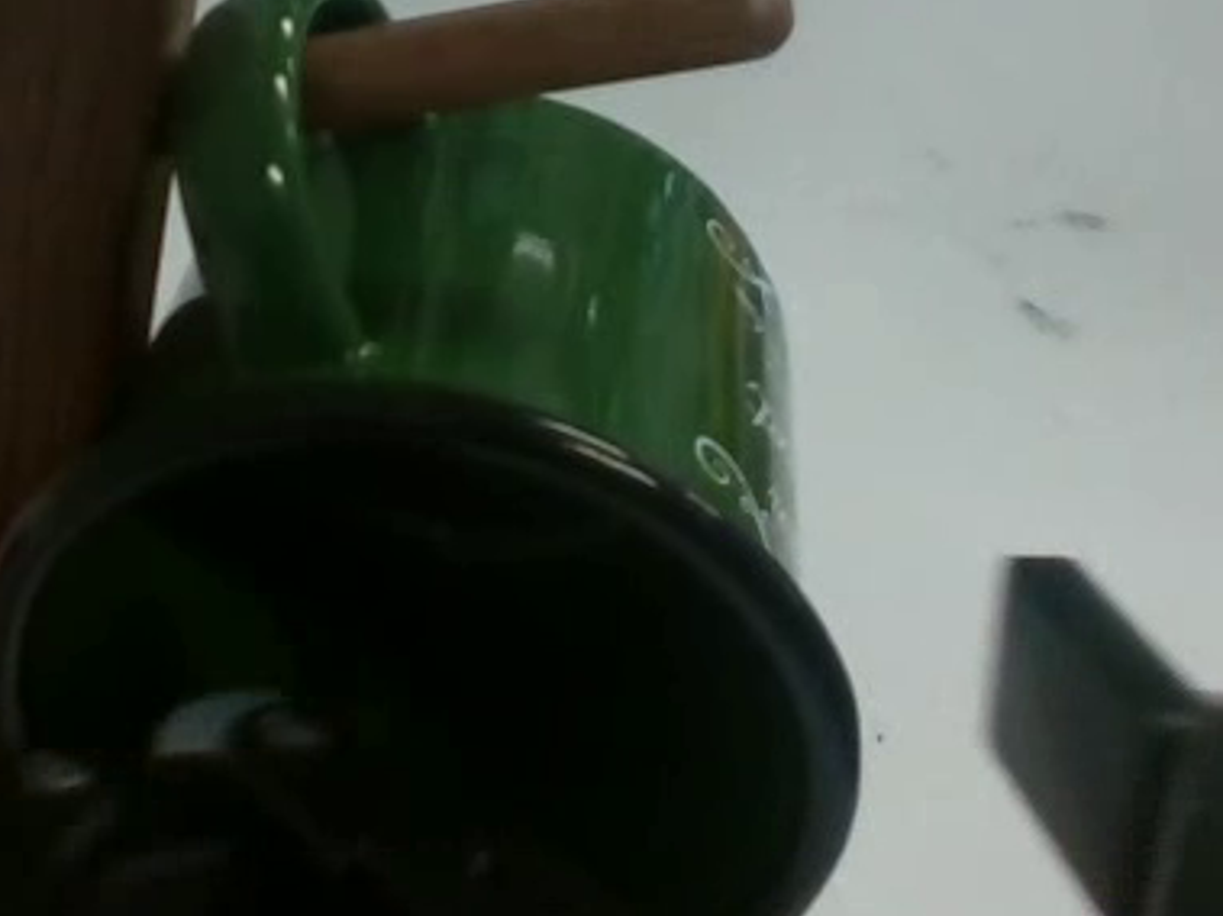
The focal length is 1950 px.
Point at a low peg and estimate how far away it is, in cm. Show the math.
Location: (537, 43)
Opposite edges: (304, 88), (793, 2)
Size in pixels = √((793 − 304)² + (88 − 2)²) = 497 px
True size ≈ 4.8 cm
Depth = focal length × true size ÷ size in pixels = 1950 × 4.8 ÷ 497 = 18.8 cm
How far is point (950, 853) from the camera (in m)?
0.325
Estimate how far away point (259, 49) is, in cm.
19.2
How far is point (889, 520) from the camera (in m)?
0.376
